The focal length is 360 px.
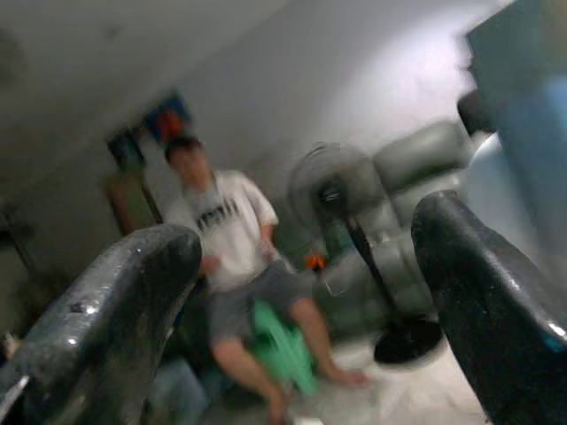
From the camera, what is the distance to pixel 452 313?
0.080m

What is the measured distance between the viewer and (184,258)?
0.093 metres

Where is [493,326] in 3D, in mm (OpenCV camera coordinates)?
(39, 22, 66)

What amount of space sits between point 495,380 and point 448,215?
1.40 inches

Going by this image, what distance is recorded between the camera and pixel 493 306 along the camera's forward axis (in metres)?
0.065

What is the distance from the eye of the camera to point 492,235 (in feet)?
0.238

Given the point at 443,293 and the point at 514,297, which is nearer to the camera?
the point at 514,297

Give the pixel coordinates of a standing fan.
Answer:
(355, 238)

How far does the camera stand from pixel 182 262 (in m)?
0.091

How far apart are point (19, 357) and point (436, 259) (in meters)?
0.085

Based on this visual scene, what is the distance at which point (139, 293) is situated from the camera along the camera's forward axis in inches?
2.73

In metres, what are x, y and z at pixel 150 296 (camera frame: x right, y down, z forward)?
(-0.027, 0.018, 0.074)

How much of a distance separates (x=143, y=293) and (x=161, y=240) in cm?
1.4

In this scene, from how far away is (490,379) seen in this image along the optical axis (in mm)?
69

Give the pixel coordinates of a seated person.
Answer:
[235,266]

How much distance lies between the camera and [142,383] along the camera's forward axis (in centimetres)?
7.2

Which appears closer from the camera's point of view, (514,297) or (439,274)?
(514,297)

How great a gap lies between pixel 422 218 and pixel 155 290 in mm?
69
